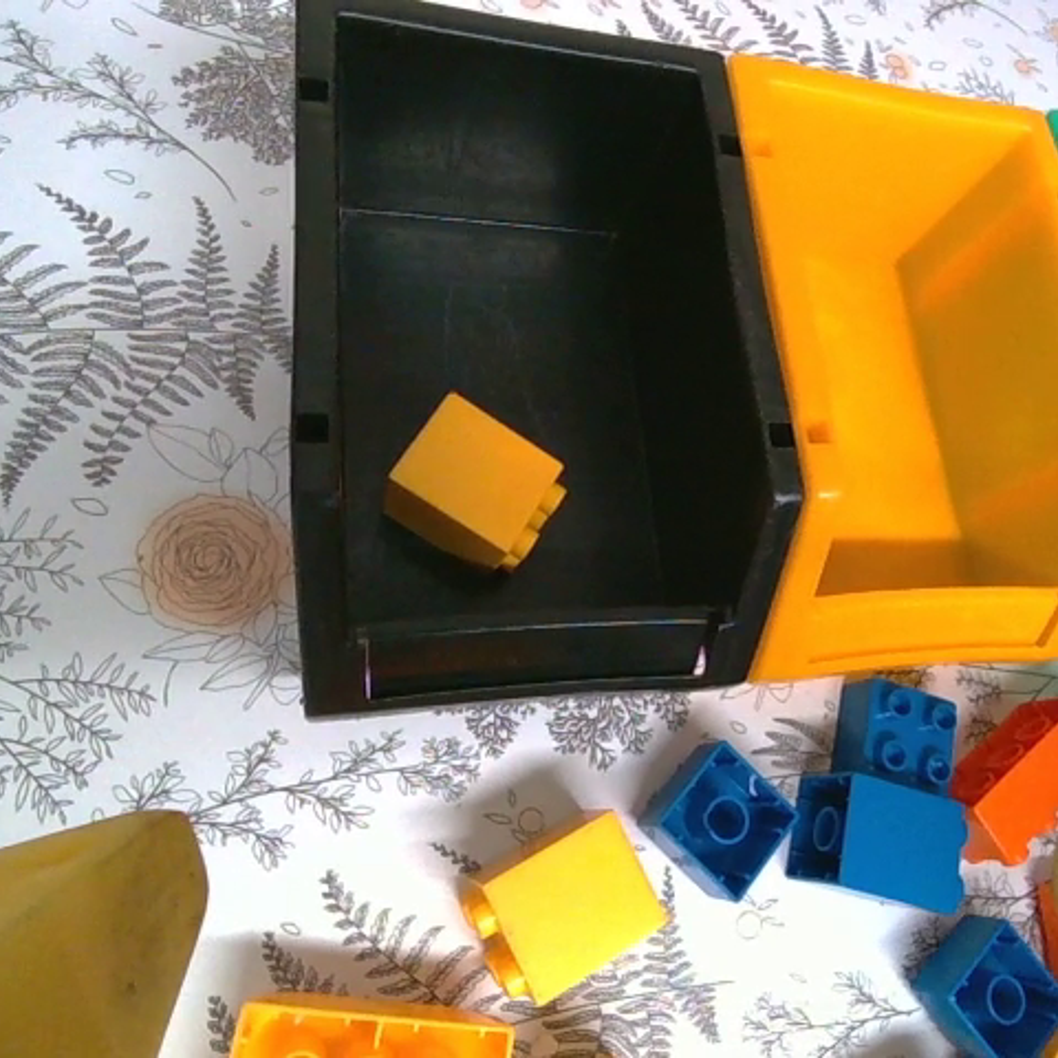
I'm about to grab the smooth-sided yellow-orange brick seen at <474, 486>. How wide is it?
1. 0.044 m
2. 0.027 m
1
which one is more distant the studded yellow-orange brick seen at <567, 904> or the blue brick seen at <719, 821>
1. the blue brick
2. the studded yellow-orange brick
1
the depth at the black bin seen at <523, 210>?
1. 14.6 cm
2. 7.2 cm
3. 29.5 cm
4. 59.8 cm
3
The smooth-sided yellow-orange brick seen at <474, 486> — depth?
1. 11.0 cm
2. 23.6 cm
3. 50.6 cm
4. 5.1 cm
2
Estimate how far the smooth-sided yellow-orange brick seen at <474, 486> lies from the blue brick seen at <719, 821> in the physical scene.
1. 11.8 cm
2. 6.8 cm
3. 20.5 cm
1
